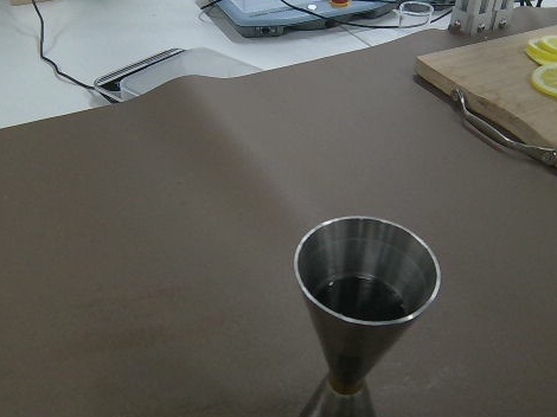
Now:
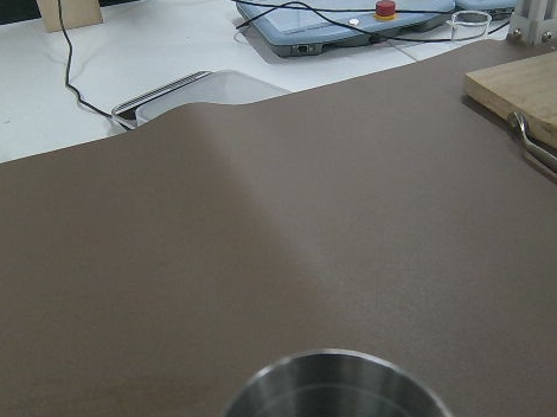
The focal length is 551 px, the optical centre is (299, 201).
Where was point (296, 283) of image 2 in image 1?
[294, 216]
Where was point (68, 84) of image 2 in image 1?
[43, 57]
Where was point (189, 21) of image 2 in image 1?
[153, 0]
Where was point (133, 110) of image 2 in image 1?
[115, 82]
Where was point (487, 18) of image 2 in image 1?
[430, 9]
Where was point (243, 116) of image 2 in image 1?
[232, 88]
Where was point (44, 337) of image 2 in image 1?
[98, 257]
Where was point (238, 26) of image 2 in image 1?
[203, 7]
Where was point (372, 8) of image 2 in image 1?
out of view
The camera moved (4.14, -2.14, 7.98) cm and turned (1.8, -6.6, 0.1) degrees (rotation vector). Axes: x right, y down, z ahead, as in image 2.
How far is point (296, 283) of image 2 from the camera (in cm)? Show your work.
Same point in image 1: (294, 216)
Lens distortion: small
With the camera's turn undone = (294, 216) rotated by (-1.8, 6.6, -0.1) degrees = (358, 233)
Shift in x = 358 − 296 = 62 px
Pixels from centre = 358 − 299 = 59 px
Depth = (focal length × move right − pixels from centre × move ahead) ÷ shift = (551 × 4.14 − 59 × 7.98) ÷ 62 = (2281.14 − 470.82) ÷ 62 = 1810.32 ÷ 62 = 29.2 cm
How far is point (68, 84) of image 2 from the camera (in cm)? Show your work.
Same point in image 1: (43, 57)
Lens distortion: small
With the camera's turn undone = (43, 57) rotated by (-1.8, 6.6, -0.1) degrees = (118, 82)
Shift in x = 118 − 68 = 50 px
Pixels from centre = 118 − 299 = -181 px
Depth = (focal length × move right − pixels from centre × move ahead) ÷ shift = (551 × 4.14 − (-181) × 7.98) ÷ 50 = (2281.14 − (-1444.38)) ÷ 50 = 3725.52 ÷ 50 = 74.5 cm
